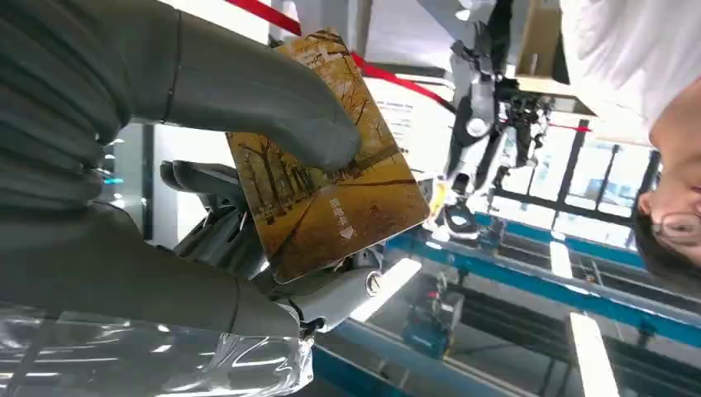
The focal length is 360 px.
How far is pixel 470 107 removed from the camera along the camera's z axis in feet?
5.74

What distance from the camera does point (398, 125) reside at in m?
8.13

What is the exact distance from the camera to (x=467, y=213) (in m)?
2.11

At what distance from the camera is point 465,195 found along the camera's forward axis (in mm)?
1919
